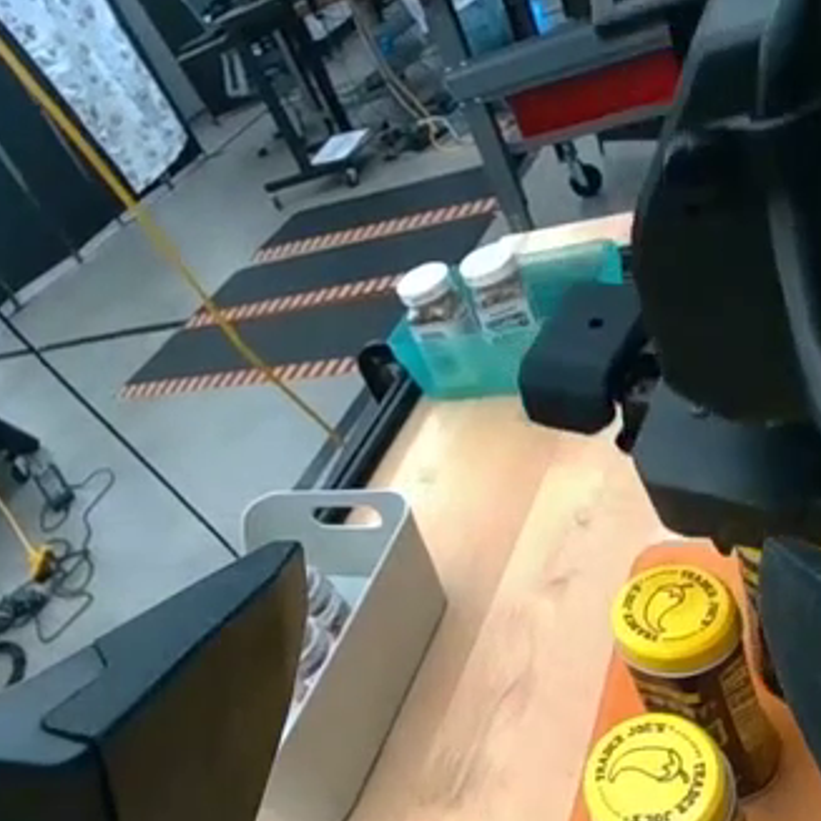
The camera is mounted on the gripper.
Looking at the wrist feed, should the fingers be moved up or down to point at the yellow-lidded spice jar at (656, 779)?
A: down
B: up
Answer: A
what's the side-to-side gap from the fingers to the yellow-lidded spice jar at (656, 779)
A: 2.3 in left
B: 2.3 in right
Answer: B
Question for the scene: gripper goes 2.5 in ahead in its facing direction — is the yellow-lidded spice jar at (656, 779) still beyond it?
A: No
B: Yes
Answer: B
